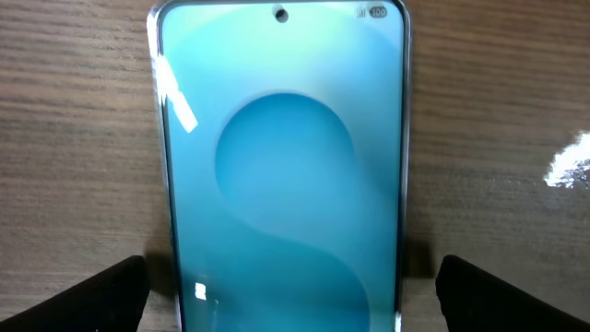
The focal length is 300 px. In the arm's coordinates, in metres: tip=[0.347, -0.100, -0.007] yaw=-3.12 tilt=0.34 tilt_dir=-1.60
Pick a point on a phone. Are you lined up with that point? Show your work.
Phone: pixel (281, 74)
Going straight down, the gripper lands at: (292, 271)
Offset right in the picture ≈ -0.004 m
Offset up in the picture ≈ 0.061 m
Picture right, in the arm's axes = (cos(yaw), sin(yaw)) = (cos(-3.12), sin(-3.12)) = (-1.000, -0.022)
Picture up, in the arm's axes = (-sin(yaw), cos(yaw)) = (0.022, -1.000)
Move = offset right × picture right + offset up × picture up = -0.004 × (-1.000, -0.022) + 0.061 × (0.022, -1.000) = (0.005, -0.061) m
Target = tip + move = (0.347, -0.100) + (0.005, -0.061) = (0.352, -0.161) m
Distance to move = √(0.005² + (-0.061)²) = 0.061 m
Lined up (within 0.02 m)? 0.061 ≥ 0.02, so no
